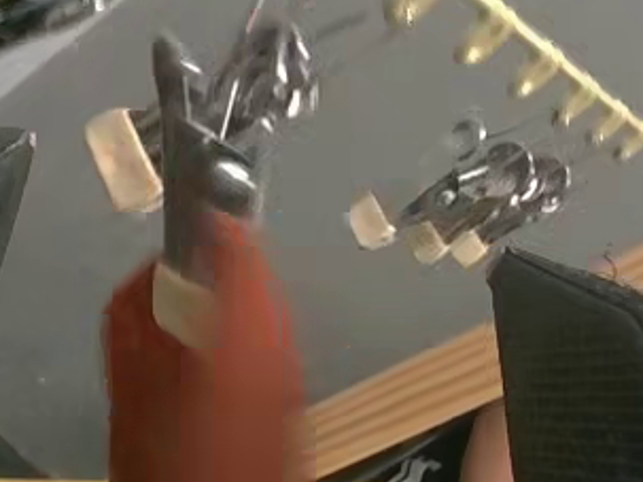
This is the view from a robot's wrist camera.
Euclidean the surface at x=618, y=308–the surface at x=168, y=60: 0.101 m
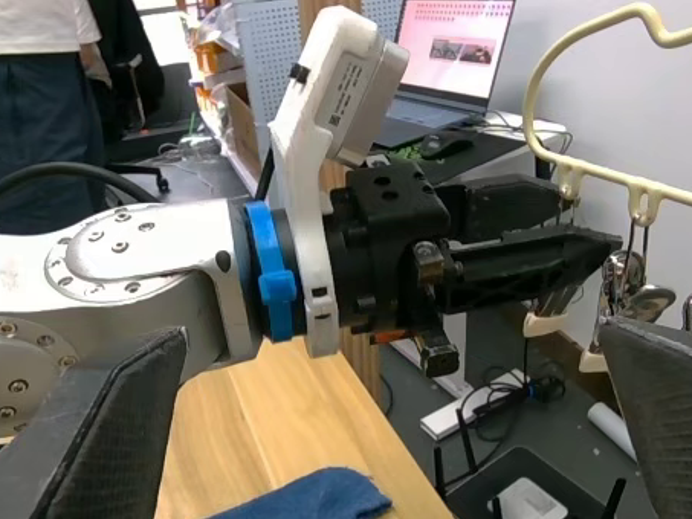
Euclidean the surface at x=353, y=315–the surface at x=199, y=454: 0.290 m
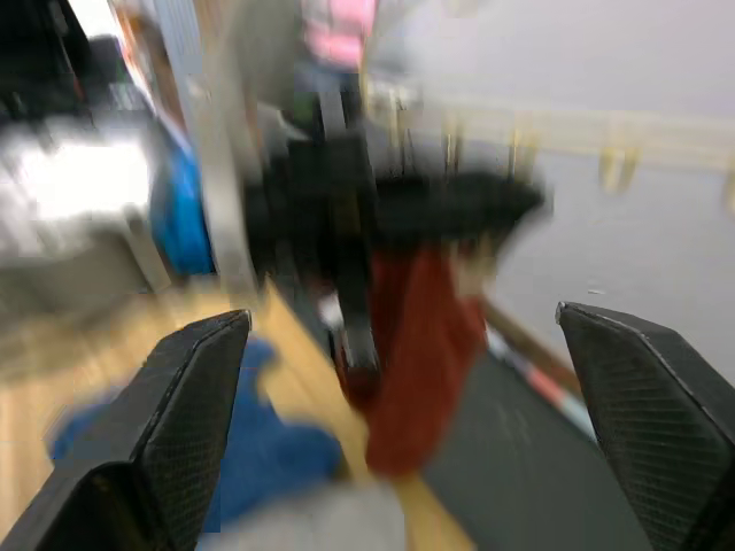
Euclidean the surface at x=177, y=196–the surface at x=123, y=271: 0.033 m
